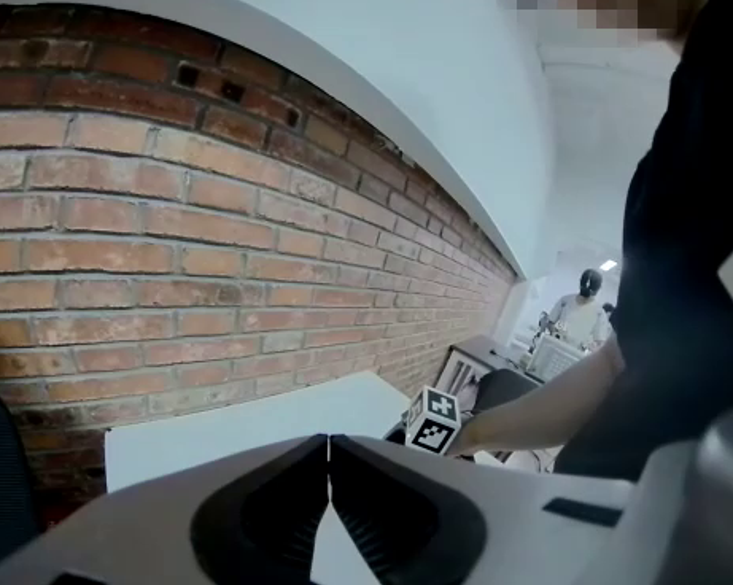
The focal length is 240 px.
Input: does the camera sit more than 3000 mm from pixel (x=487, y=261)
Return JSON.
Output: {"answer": false}
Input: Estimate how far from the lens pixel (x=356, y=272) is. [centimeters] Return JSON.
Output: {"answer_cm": 65.8}
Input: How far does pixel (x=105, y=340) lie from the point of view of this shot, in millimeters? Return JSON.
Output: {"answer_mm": 243}
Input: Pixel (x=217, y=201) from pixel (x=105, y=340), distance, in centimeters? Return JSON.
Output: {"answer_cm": 30.3}
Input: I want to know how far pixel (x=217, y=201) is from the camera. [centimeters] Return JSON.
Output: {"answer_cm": 34.0}
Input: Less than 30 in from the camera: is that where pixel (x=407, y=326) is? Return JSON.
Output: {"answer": false}
